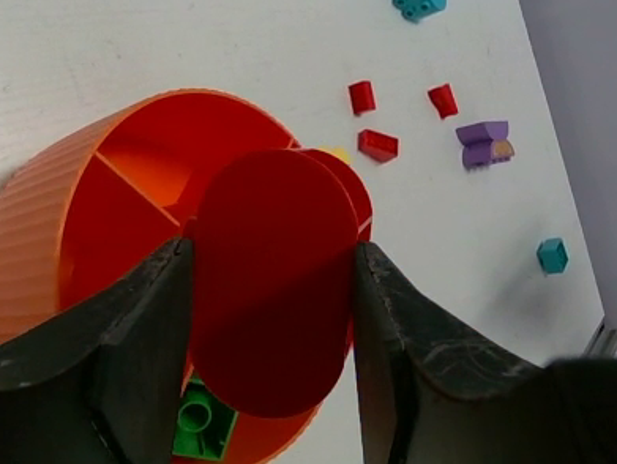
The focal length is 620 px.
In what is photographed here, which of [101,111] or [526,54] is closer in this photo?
[101,111]

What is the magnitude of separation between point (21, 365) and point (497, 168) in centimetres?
68.0

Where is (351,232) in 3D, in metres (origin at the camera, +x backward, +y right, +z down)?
(-0.146, 0.010, 0.000)

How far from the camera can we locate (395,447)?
8.2 cm

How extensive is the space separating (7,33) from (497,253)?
0.529 metres

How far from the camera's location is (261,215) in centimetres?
14.5

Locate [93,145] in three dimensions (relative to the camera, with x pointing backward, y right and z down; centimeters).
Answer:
(-20.2, -7.1, -2.8)

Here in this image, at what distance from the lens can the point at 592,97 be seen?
0.897m

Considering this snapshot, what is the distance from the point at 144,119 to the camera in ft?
0.841

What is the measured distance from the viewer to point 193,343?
0.494ft

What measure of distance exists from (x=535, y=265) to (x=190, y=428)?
0.594 m

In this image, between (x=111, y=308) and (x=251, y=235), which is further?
(x=251, y=235)

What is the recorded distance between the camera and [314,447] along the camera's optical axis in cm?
40.8

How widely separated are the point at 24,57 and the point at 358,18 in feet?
1.023

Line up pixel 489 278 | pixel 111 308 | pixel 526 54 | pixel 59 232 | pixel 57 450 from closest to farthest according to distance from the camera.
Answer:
1. pixel 57 450
2. pixel 111 308
3. pixel 59 232
4. pixel 489 278
5. pixel 526 54

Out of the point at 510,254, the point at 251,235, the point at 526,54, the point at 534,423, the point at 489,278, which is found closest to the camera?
the point at 534,423

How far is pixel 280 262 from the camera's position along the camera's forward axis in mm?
147

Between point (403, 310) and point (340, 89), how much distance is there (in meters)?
0.405

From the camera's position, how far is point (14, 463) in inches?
2.28

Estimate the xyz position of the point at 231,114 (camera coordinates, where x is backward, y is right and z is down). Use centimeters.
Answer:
(-26.7, -3.4, -5.1)

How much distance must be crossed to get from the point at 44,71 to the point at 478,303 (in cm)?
46.1

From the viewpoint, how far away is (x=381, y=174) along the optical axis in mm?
513

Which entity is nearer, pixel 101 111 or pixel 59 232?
pixel 59 232
